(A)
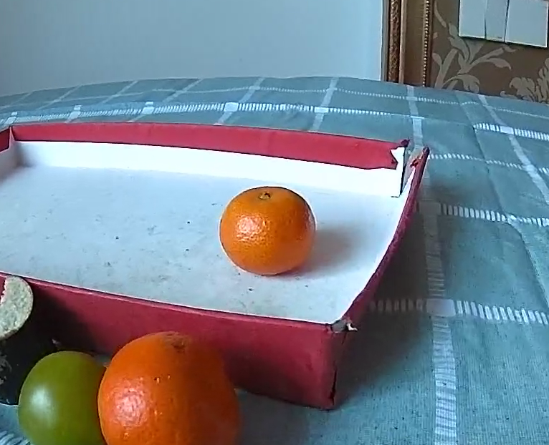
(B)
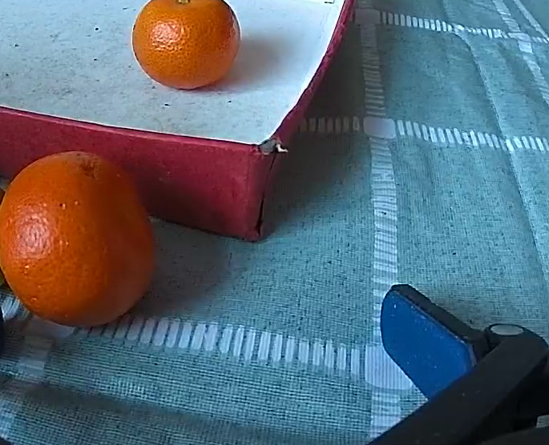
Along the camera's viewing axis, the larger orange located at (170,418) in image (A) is 12.8 cm out.
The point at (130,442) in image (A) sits 12.8 cm from the camera.
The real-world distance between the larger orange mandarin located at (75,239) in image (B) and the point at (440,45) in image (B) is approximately 22.3 cm.
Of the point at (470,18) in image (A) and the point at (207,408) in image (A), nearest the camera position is the point at (207,408) in image (A).
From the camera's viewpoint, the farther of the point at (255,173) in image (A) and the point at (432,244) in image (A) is the point at (255,173) in image (A).
